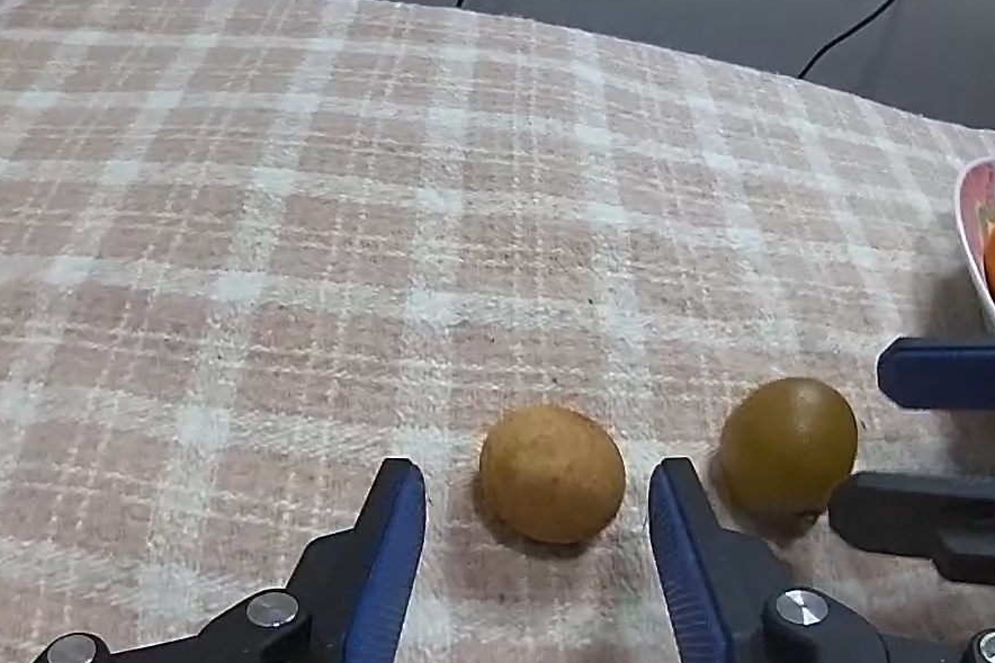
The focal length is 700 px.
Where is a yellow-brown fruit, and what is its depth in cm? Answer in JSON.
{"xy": [553, 473], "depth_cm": 12.8}
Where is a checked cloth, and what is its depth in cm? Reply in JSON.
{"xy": [159, 251], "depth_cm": 16.0}
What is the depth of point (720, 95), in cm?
27.2
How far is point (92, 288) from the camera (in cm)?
14.8
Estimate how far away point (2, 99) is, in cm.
18.1
